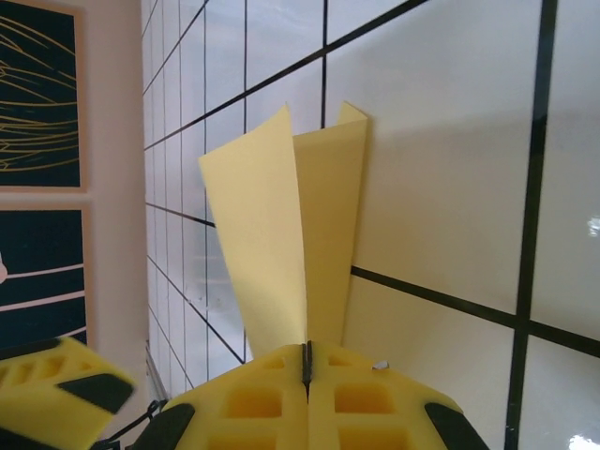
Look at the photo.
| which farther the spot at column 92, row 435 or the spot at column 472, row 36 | spot at column 92, row 435 |
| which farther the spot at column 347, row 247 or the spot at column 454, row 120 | spot at column 347, row 247 |
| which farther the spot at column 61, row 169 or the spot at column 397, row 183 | spot at column 61, row 169 |
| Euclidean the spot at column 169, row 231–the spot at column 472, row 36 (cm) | 47.0 |
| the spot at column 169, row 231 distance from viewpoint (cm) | 51.3 |
